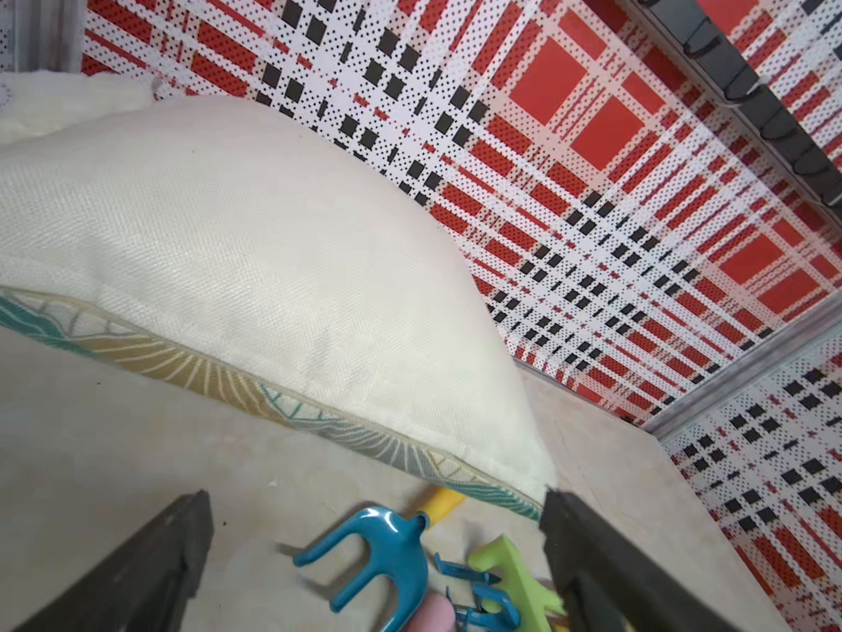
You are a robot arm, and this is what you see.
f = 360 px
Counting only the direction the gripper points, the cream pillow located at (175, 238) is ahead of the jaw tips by 5 inches.
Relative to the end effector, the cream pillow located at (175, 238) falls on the left.
